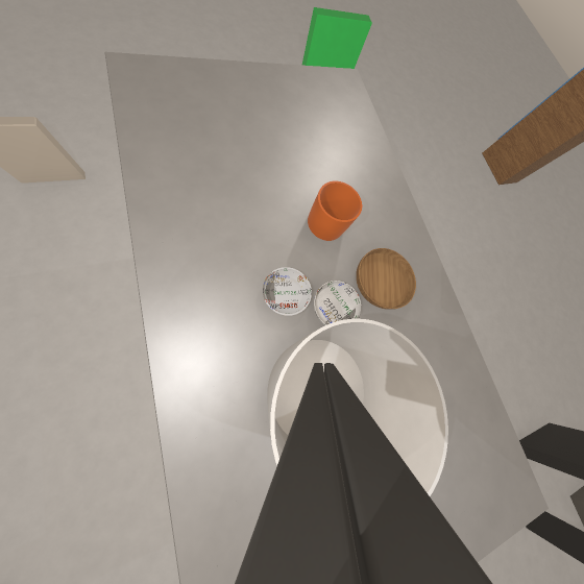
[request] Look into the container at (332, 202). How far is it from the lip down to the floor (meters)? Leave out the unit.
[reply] 0.076
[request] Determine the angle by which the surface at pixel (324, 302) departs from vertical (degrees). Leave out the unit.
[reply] 90
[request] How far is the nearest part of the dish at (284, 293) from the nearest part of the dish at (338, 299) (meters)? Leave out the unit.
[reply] 0.007
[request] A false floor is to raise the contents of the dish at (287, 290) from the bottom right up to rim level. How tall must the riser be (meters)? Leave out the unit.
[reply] 0.012
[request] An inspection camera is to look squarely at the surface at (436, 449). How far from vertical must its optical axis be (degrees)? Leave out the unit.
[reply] 86
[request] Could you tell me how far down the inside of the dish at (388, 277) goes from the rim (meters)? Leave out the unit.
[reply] 0.018
